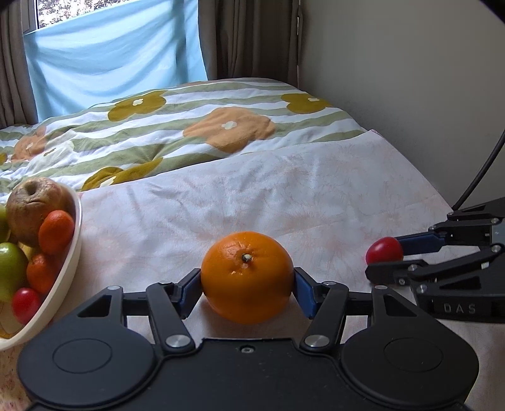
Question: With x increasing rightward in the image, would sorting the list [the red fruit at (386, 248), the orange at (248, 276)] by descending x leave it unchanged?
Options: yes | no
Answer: yes

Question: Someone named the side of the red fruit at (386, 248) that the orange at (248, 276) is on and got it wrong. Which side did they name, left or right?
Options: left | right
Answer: right

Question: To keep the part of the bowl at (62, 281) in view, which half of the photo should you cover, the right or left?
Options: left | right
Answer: right

